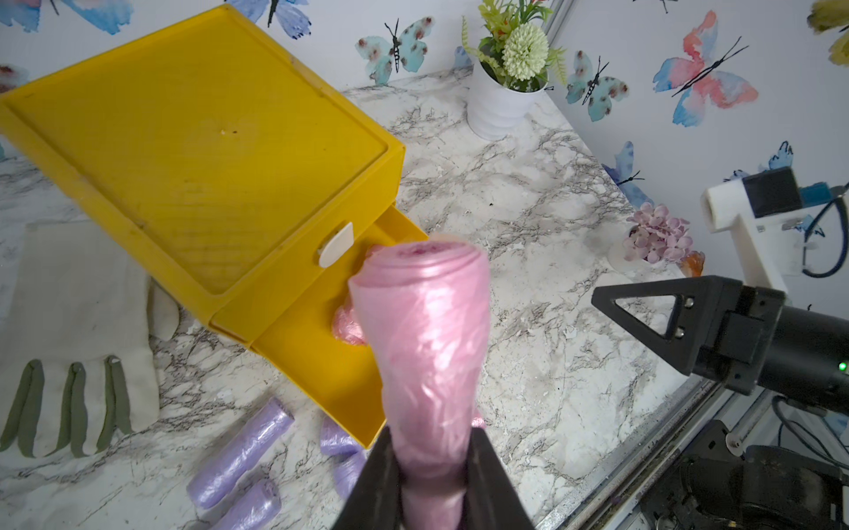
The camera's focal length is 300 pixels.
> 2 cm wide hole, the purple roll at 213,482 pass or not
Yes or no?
No.
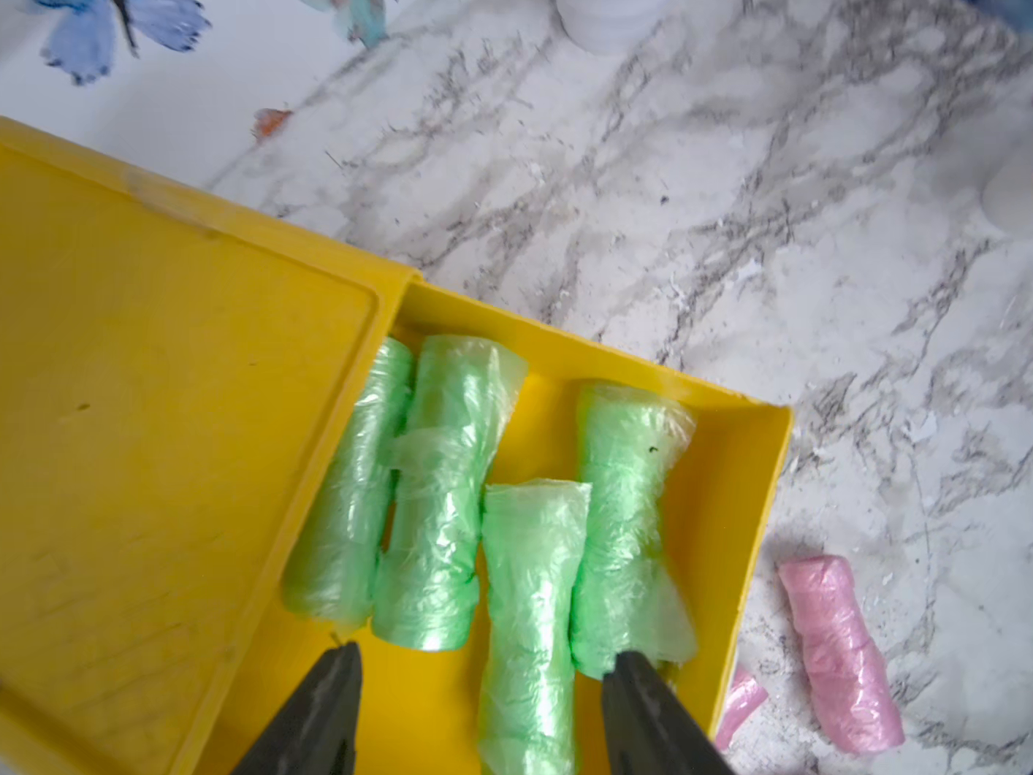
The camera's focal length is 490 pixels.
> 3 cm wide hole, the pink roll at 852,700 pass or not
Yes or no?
No.
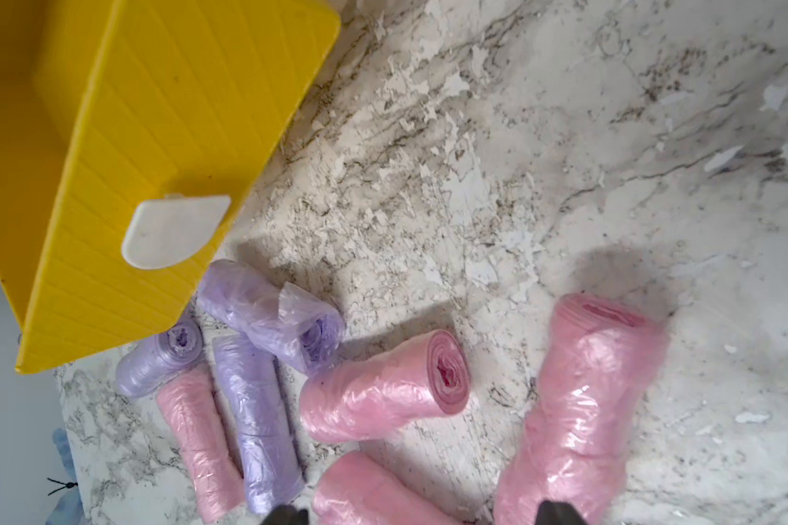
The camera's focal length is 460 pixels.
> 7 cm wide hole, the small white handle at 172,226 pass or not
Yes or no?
Yes.
